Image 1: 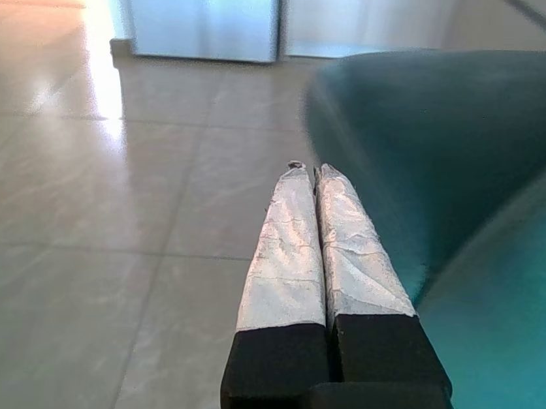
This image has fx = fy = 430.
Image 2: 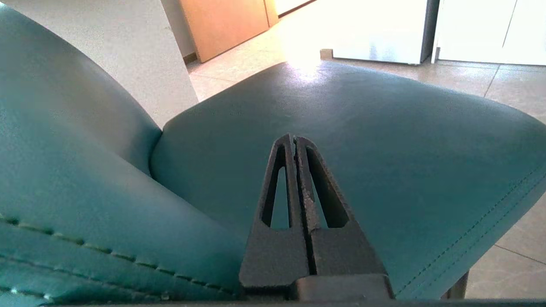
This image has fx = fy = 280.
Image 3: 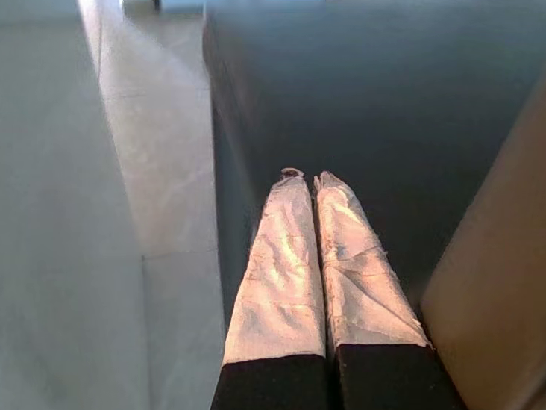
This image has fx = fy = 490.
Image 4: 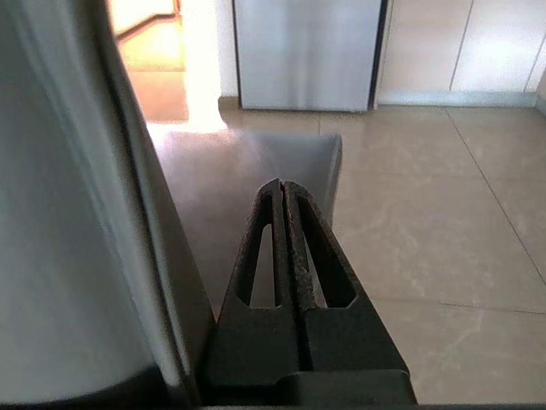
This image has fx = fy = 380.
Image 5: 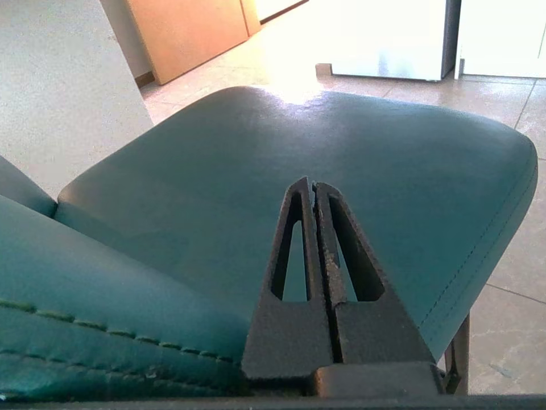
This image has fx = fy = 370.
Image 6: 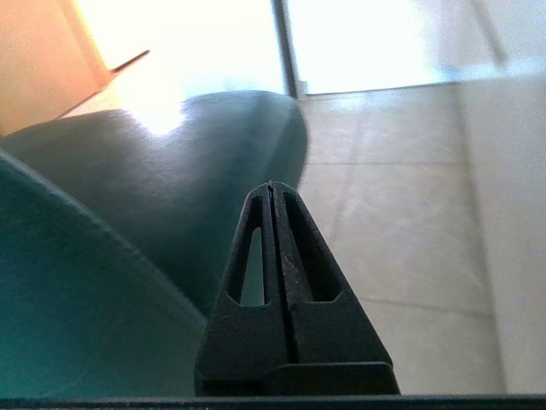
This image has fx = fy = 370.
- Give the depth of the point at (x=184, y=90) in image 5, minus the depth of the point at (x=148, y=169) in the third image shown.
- 1.20 metres
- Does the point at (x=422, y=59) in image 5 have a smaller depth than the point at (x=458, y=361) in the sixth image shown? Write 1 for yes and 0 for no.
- 0
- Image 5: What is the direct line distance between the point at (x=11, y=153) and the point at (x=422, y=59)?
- 1.72 metres
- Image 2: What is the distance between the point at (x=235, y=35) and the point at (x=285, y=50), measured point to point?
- 0.63 metres
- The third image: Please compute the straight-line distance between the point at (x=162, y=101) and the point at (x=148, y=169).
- 0.30 metres
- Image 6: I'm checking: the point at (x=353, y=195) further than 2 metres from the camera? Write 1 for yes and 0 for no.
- 0
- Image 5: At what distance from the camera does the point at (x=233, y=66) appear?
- 2.55 metres
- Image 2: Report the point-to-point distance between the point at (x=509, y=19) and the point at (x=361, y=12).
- 0.77 metres
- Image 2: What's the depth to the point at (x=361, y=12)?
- 1.79 metres
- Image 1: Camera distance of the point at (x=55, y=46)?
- 1.87 metres
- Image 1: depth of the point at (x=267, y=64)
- 1.87 metres
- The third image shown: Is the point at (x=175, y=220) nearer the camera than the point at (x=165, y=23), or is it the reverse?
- The point at (x=175, y=220)
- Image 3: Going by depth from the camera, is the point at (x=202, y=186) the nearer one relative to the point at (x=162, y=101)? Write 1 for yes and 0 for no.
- 1
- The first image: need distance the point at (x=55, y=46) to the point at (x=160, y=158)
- 1.00 metres
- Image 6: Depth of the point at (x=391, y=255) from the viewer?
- 0.96 metres
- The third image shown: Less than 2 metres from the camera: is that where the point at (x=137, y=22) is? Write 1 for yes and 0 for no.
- 1
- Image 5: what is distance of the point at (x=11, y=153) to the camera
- 1.09 metres
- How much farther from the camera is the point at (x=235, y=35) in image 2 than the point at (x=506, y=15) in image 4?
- 1.14 metres
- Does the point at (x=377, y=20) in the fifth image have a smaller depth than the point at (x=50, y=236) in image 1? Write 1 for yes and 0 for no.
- 0
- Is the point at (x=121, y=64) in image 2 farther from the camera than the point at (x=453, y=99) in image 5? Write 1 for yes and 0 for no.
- 0
